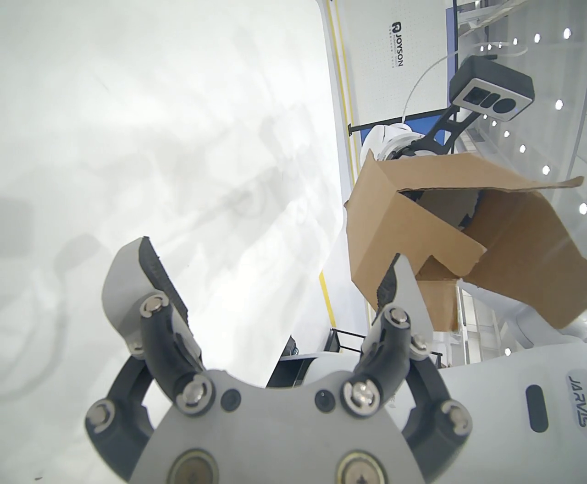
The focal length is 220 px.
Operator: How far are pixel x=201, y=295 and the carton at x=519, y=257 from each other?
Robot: distance from pixel x=201, y=295 to the carton at x=519, y=257 is roughly 26.8 cm
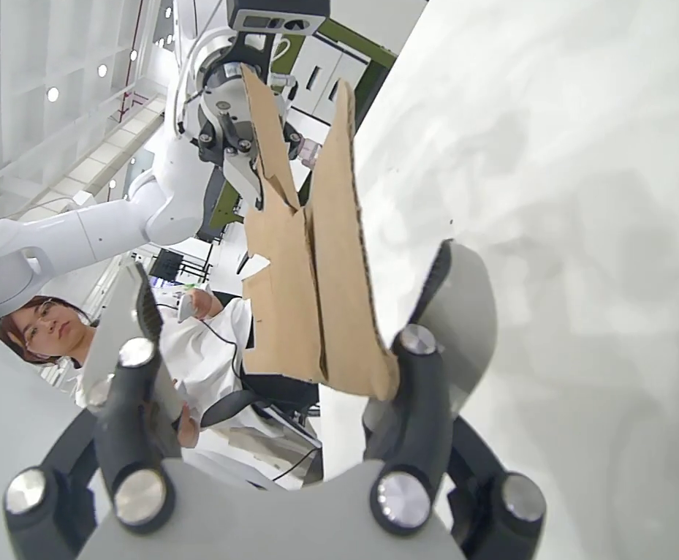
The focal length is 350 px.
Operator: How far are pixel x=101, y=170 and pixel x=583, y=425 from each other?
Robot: distance from pixel x=101, y=170 to pixel x=583, y=425 is roughly 597.2 cm
